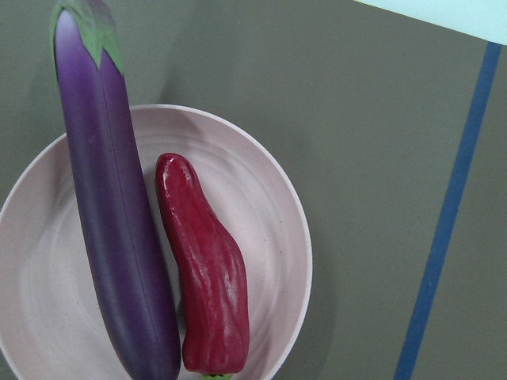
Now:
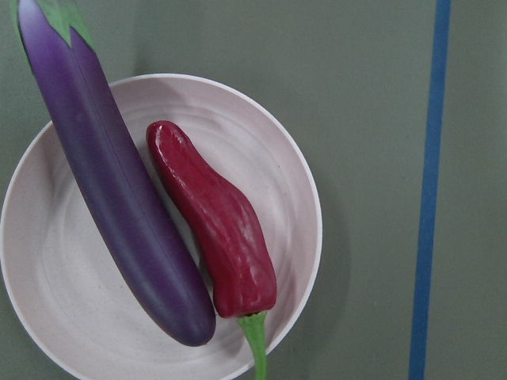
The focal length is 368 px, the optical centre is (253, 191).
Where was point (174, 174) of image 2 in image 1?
[173, 212]
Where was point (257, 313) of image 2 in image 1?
[221, 375]
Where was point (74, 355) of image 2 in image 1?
[35, 369]
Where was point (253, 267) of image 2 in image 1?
[227, 327]
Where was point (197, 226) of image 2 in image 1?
[183, 270]
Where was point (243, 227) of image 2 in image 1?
[228, 282]
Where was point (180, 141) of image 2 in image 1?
[187, 178]
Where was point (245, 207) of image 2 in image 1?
[235, 259]
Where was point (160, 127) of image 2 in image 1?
[171, 159]
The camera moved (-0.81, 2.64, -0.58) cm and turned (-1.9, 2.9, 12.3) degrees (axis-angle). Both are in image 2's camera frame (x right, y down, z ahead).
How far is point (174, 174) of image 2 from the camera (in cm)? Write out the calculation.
Match in image 1: (173, 212)
Lens distortion: small
With the camera's turn undone = (173, 212) rotated by (1.9, -2.9, -12.3) degrees = (159, 219)
Disparity in y = 219 - 174 = 45 px
Pixels from centre = 219 - 191 = 28 px
Depth = (focal length * move down - pixels from centre * move ahead) / disparity = (368 * 2.64 - 28 * (-0.58)) / 45 = (971.52 - (-16.24)) / 45 = 987.76 / 45 = 22.0 cm
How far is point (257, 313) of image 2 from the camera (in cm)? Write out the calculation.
Match in image 1: (221, 375)
Lens distortion: small
With the camera's turn undone = (221, 375) rotated by (1.9, -2.9, -12.3) degrees = (241, 365)
Disparity in y = 365 - 313 = 52 px
Pixels from centre = 365 - 191 = 174 px
Depth = (focal length * move down - pixels from centre * move ahead) / disparity = (368 * 2.64 - 174 * (-0.58)) / 52 = (971.52 - (-100.92)) / 52 = 1072.44 / 52 = 20.6 cm
